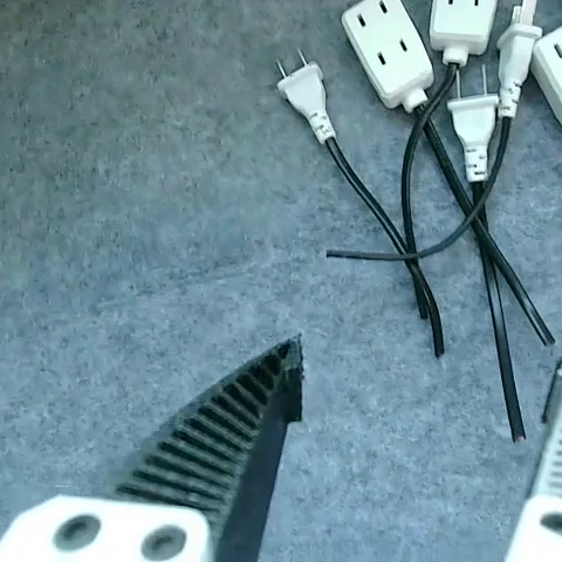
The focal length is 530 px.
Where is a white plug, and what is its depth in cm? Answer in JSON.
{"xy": [383, 35], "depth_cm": 26.5}
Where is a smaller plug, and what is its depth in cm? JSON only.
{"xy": [474, 111], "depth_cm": 25.9}
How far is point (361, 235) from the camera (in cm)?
28.2
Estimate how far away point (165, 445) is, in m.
0.09
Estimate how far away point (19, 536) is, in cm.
7.1
